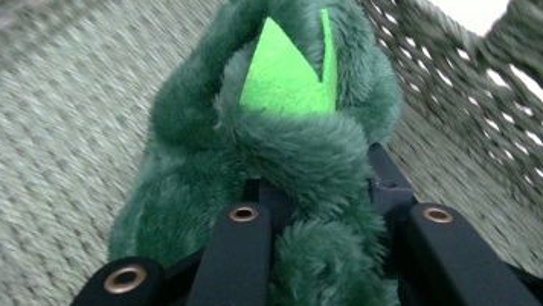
Checking: how far is the green plush toy @ (x=289, y=148) from my camera right now?
a: 79 mm
b: 153 mm
c: 40 mm

a

How far is the surface at (x=365, y=5) from the green plush toy @ (x=289, y=148)?
a: 41 mm
b: 106 mm
c: 66 mm
d: 171 mm

b

Say how far the surface at (x=78, y=104) is from the surface at (x=354, y=235).
a: 49 mm
b: 99 mm
c: 201 mm

c

